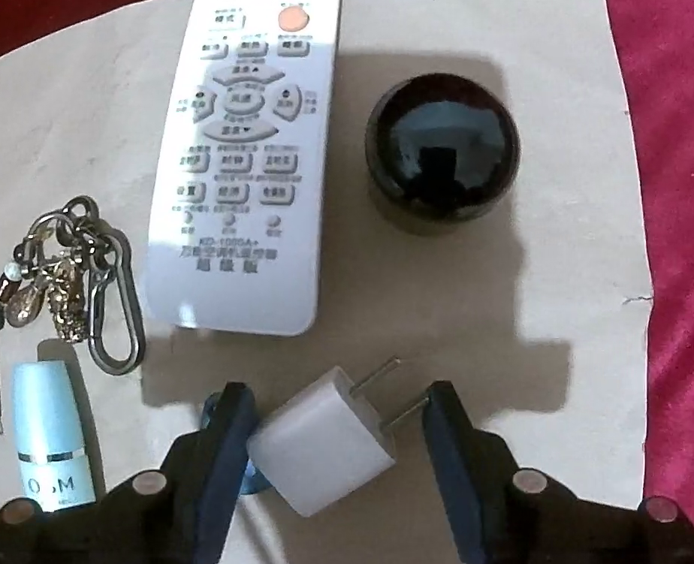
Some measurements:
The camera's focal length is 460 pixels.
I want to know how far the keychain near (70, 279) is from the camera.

~13.5 centimetres

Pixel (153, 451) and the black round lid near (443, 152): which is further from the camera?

pixel (153, 451)

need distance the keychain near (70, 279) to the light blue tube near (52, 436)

~5.3 centimetres

